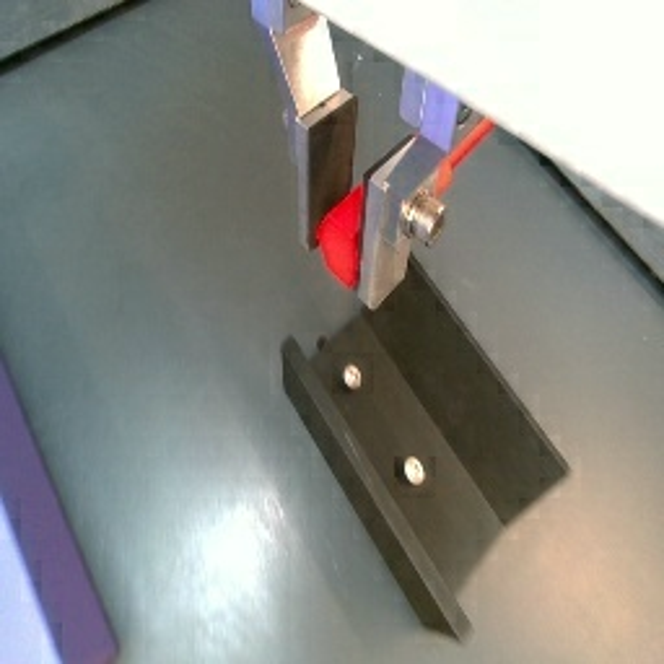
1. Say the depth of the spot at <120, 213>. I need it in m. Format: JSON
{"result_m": 0.265}
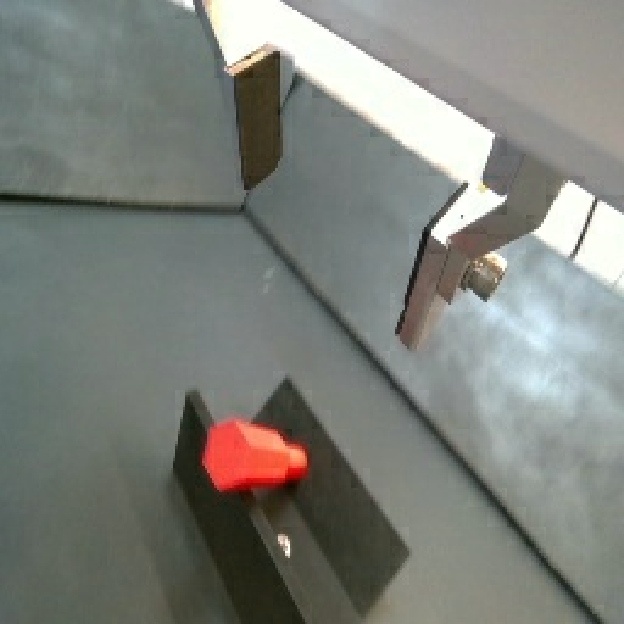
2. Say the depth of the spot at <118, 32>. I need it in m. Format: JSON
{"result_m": 0.431}
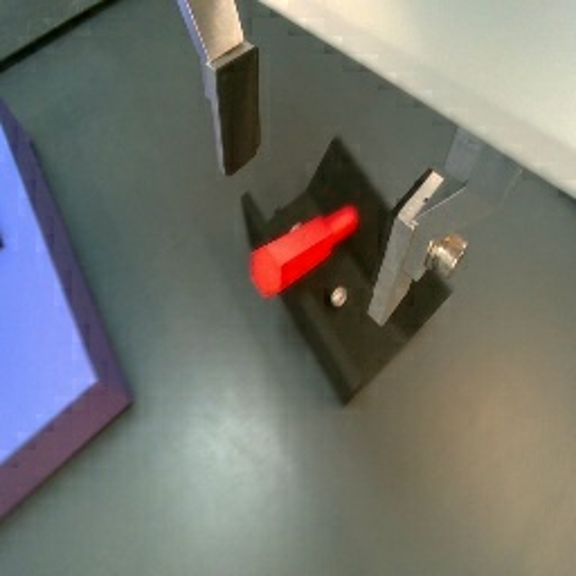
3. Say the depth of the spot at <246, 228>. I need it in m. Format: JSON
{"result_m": 0.264}
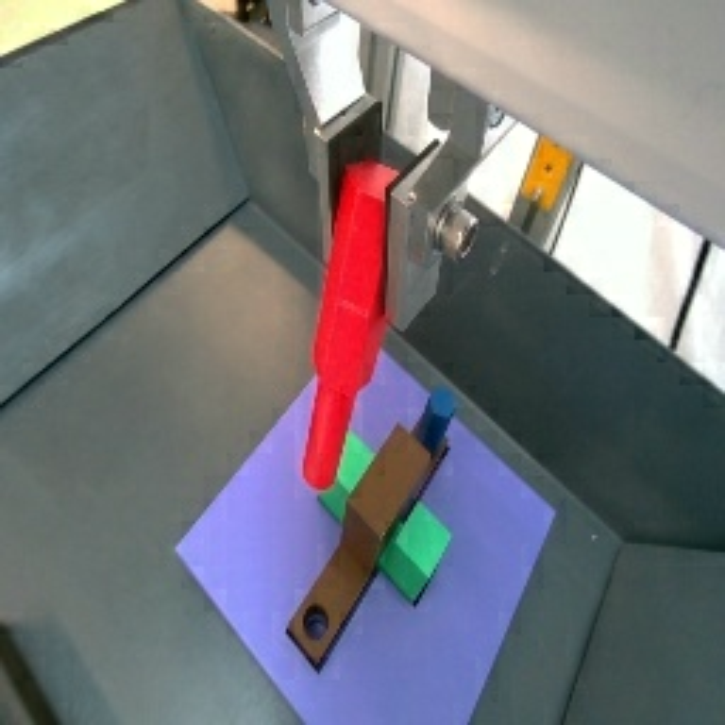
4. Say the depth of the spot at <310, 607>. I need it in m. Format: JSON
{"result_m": 0.332}
